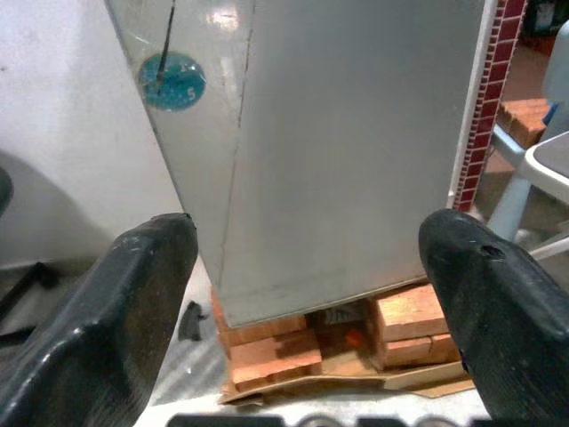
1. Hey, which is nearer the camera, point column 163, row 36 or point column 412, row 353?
point column 163, row 36
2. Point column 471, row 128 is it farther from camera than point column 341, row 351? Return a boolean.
true
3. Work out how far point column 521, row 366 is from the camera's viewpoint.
6.3 cm
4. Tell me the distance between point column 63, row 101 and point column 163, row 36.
64.5 cm
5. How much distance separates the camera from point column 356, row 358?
83.7 cm
